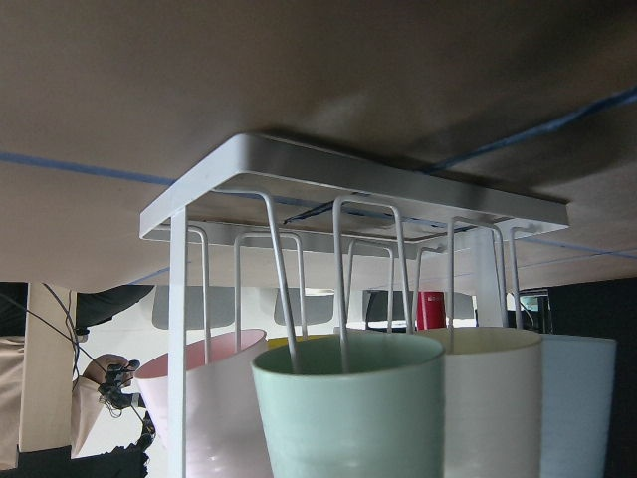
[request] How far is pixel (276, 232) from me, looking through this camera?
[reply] 7.8in.
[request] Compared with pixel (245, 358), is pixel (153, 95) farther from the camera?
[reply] no
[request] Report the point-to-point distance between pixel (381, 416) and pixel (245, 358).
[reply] Around 4.5in, point to point.
